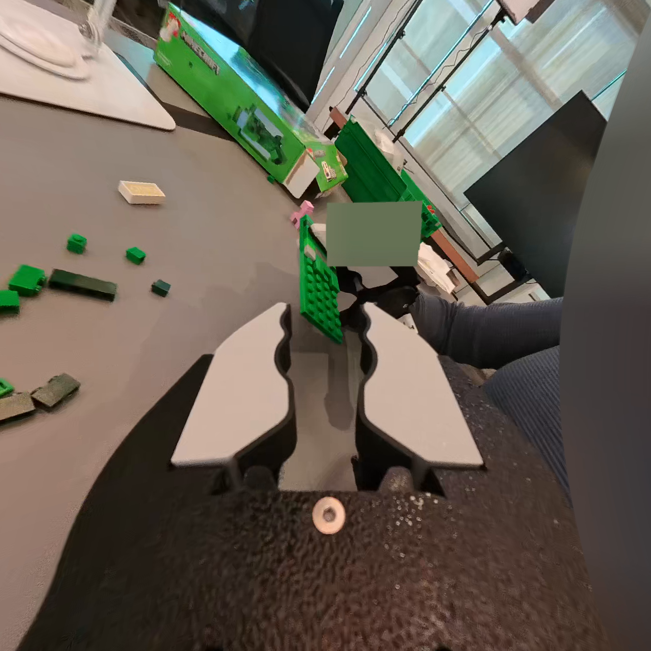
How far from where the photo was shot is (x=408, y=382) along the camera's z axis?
83mm

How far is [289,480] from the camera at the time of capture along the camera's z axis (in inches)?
7.84

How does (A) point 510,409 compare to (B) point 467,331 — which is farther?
(B) point 467,331

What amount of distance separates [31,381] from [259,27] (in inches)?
55.91

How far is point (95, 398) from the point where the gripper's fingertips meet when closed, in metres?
0.138

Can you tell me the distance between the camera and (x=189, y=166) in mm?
335

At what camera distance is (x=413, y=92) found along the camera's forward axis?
11.633 feet

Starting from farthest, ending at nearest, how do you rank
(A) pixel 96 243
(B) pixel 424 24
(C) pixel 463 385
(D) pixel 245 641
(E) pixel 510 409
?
1. (B) pixel 424 24
2. (E) pixel 510 409
3. (A) pixel 96 243
4. (C) pixel 463 385
5. (D) pixel 245 641

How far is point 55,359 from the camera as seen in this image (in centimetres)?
15.0

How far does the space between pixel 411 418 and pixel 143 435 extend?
0.068m

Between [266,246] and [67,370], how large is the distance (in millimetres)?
246

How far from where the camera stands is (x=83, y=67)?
0.292m

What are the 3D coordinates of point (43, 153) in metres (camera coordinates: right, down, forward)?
(-0.223, -0.135, 0.215)

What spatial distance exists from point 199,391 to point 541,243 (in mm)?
3137

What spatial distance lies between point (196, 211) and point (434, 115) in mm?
4452

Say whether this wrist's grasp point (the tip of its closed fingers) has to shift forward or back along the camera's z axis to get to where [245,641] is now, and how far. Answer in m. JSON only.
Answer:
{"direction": "back", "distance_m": 0.107}

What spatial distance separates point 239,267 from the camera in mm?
294

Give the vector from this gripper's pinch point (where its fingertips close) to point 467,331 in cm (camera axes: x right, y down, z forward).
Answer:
(19.7, 1.8, 23.5)

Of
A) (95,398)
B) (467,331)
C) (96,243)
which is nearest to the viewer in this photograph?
(95,398)

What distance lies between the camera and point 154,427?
6.9cm

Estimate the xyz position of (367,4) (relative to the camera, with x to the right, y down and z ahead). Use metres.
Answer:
(0.474, -3.626, 3.089)

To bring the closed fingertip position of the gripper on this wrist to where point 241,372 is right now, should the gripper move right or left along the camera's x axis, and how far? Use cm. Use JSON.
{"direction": "left", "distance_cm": 2.7}

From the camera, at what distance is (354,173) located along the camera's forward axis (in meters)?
0.729

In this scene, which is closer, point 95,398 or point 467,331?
point 95,398

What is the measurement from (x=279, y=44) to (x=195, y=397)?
5.105ft

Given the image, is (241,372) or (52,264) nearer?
(241,372)

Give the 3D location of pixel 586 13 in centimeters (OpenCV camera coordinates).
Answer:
(262.9, -314.5, 275.2)
